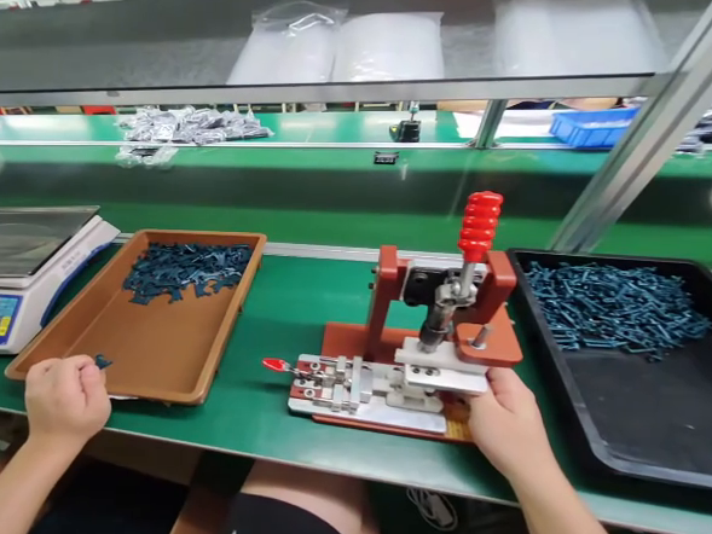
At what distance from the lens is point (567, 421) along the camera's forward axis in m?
0.45

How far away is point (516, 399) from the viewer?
40.0 centimetres

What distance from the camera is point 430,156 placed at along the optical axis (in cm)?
123.8

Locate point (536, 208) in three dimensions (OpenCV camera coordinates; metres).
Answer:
(0.652, -0.296, 1.563)

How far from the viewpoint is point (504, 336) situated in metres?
0.40

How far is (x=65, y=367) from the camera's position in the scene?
36.1 cm

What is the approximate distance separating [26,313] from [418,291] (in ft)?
1.76

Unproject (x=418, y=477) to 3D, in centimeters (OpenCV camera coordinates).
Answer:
(5.8, 27.8, 42.5)

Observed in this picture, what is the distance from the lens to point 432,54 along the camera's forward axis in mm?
476

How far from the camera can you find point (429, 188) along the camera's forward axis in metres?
1.41

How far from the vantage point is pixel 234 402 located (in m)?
0.46

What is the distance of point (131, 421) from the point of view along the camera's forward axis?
1.408ft

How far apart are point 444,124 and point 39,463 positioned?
158.0 centimetres

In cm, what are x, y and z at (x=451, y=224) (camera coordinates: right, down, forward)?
(34.9, -21.9, 152.5)
